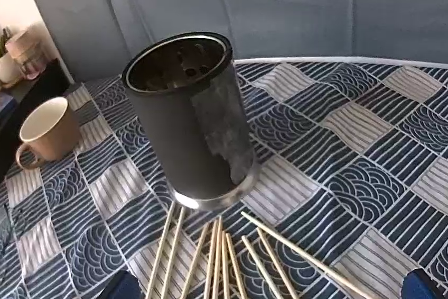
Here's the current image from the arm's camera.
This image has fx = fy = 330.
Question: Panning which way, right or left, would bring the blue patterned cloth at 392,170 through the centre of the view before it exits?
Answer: right

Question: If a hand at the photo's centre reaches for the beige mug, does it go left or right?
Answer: left

